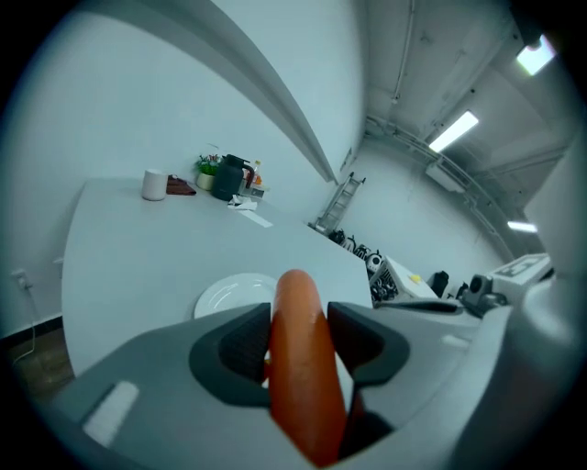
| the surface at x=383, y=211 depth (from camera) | 308.6cm. |
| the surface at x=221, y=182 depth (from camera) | 57.2cm. |
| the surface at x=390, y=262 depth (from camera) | 112.6cm. |
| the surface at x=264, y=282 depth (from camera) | 27.5cm. |
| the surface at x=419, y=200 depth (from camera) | 273.6cm. |
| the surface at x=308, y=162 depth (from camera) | 167.0cm. |
